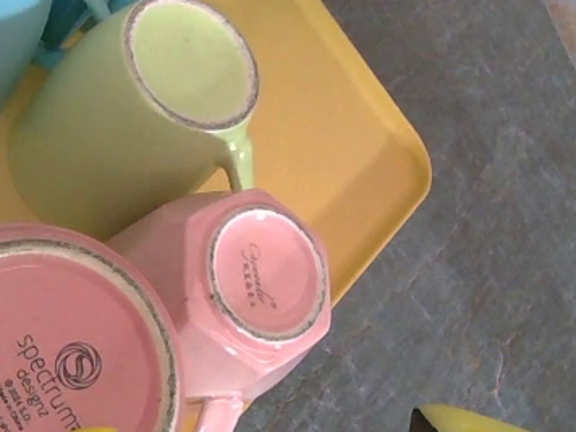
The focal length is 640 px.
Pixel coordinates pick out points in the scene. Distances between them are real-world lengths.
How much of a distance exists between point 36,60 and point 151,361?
7.21 inches

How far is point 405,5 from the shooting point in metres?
0.521

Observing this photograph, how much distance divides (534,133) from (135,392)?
0.502 meters

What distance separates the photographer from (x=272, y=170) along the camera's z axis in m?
0.375

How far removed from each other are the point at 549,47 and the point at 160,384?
1.988ft

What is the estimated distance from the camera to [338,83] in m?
0.436

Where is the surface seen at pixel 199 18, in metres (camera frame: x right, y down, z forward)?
(-0.034, -0.076, 0.241)

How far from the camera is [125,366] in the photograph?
0.558 ft

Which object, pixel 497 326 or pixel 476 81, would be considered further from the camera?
pixel 476 81

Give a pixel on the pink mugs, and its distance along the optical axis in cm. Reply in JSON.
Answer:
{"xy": [13, 372], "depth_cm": 15.3}

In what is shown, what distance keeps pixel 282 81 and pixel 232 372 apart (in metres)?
0.242

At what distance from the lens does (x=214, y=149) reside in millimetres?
238

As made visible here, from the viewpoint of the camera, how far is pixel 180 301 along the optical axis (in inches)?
7.68

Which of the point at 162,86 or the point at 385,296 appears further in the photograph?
the point at 385,296

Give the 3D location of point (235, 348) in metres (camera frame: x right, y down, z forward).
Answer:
(-0.017, 0.041, 0.198)

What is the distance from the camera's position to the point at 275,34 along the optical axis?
0.414 metres

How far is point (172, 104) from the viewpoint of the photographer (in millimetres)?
220

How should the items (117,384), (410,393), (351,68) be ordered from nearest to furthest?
1. (117,384)
2. (410,393)
3. (351,68)
